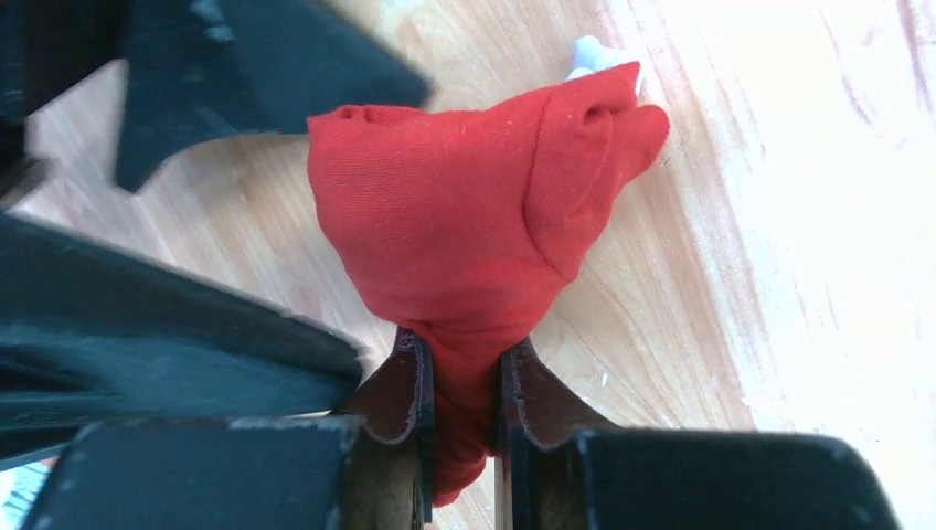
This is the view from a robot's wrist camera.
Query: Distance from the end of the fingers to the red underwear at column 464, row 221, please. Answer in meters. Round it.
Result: 0.06 m
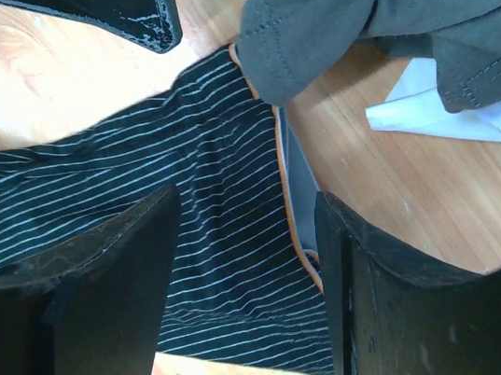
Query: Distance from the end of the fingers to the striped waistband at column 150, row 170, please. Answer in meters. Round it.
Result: 0.07 m
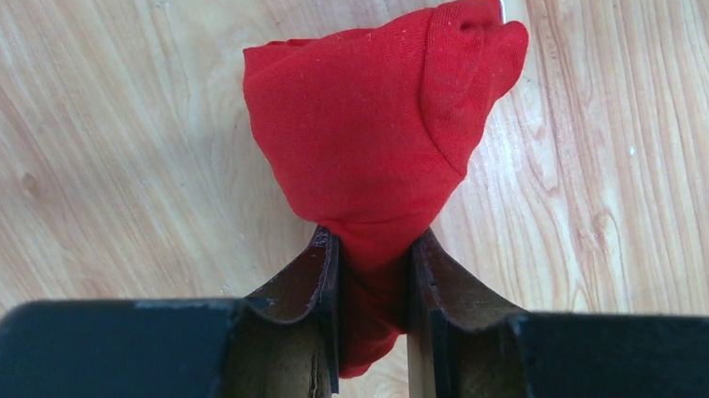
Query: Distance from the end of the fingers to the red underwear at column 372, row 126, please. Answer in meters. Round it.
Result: 0.06 m
